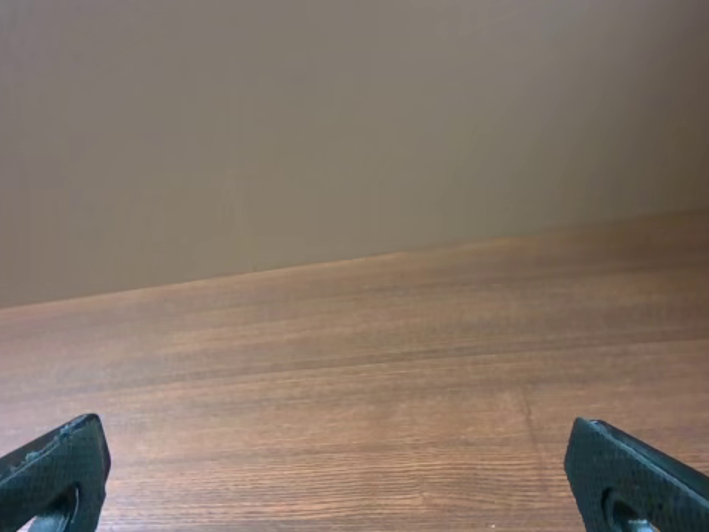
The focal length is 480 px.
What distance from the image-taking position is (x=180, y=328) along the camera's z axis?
55.0cm

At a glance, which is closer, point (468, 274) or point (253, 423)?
point (253, 423)

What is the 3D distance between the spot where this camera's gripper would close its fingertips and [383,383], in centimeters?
31.2

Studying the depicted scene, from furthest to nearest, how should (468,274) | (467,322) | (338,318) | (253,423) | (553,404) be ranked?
(468,274) > (338,318) > (467,322) > (253,423) > (553,404)

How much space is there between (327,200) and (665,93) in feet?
1.320

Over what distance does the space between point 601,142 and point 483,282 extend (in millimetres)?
223

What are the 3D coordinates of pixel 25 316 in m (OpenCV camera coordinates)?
(-0.466, 0.072, 0.668)

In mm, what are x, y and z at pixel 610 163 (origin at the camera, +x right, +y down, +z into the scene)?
(304, -122, 568)

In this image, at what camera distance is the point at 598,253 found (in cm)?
53.1

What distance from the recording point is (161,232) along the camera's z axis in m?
0.641

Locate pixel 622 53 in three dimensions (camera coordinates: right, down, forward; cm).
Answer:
(28.9, -22.8, 51.4)

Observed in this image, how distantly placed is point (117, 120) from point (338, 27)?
289 mm

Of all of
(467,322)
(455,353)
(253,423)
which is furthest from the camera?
(467,322)

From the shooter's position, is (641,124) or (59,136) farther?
(59,136)

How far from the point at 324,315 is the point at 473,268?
180mm

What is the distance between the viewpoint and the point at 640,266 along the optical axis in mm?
490

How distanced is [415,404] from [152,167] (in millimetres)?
444

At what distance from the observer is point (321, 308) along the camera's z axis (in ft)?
1.750

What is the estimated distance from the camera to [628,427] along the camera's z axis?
1.030 feet

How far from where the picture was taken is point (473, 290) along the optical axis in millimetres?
508

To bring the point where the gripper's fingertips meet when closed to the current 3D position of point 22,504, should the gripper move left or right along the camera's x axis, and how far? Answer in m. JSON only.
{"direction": "left", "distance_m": 0.047}

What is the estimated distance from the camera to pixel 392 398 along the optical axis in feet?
1.249

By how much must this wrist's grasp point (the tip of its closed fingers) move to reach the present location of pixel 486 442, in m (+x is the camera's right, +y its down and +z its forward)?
(0.091, 0.085, 0.230)

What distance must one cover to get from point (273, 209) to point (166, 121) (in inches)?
6.51

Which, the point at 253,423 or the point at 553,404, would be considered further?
the point at 253,423

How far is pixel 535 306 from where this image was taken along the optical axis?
0.461 m

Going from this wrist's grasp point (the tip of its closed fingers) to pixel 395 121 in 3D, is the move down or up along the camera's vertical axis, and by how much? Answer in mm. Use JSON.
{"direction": "up", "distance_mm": 203}
